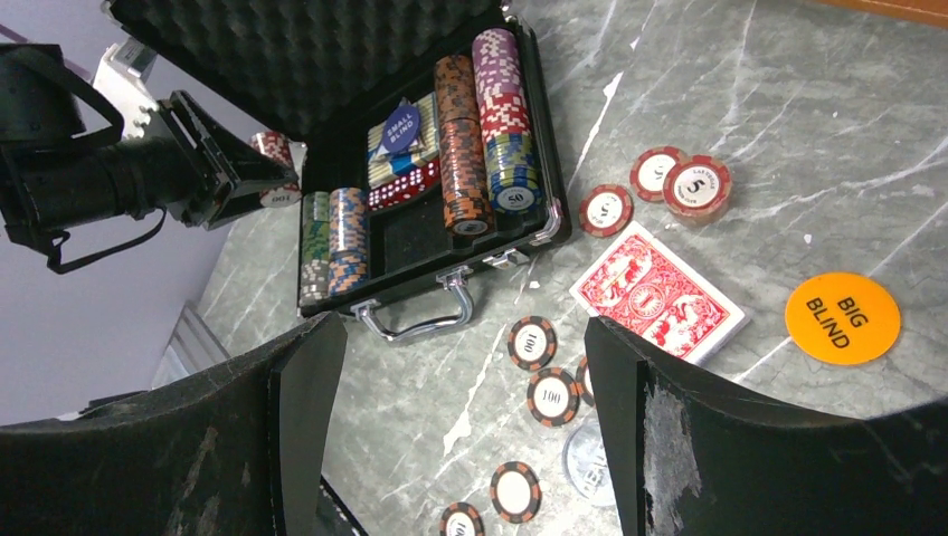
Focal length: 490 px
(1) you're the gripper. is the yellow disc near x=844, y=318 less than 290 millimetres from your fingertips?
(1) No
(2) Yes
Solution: 2
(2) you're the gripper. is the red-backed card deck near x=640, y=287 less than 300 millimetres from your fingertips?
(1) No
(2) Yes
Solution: 2
